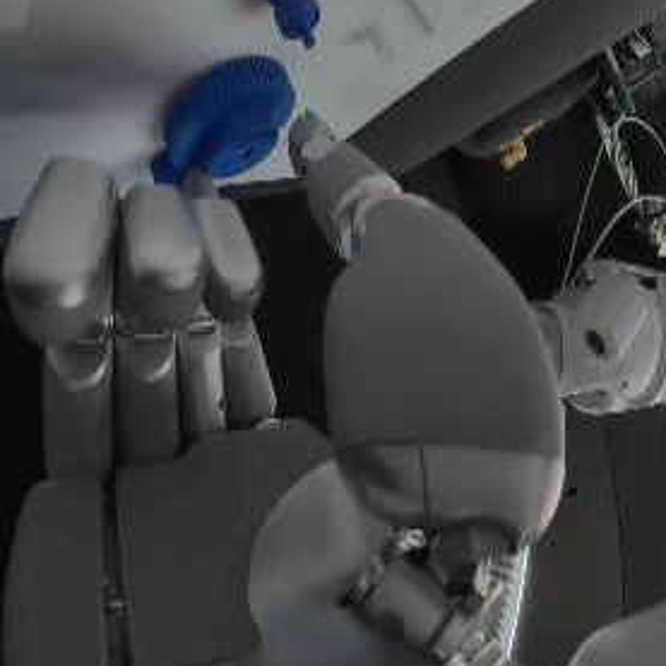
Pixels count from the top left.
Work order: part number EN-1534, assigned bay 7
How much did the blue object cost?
I can't tell its price from the photo.
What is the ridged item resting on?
It is resting on a pale, whitish surface.
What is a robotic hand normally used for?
It is normally used for gripping and handling objects.
Looking at this photo, what's the depth of point (126, 162) in centimeters? Roughly is fine. Leave out the unit.
12
Tell me which of point (3, 58) and point (559, 157) sits nearer to the lens.
point (3, 58)
How far from the spot at (222, 116) is point (3, 58) in centimeters? Roughly is fine. Leave out the unit.
8
How far away does the spot at (222, 116) sit from the point where this was shot in centimeters? Roughly is fine. Leave out the unit.
10
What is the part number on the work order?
The part number is EN-1534.
